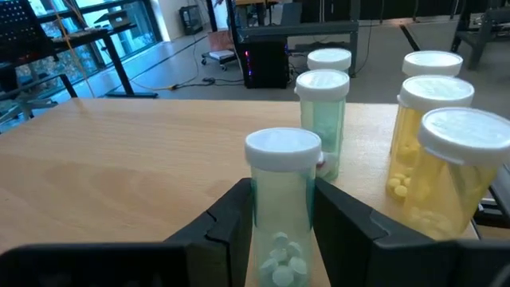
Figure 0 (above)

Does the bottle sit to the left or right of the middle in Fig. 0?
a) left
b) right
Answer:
b
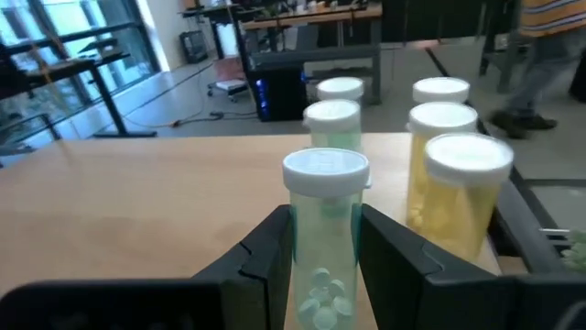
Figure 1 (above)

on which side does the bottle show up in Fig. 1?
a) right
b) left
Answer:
a
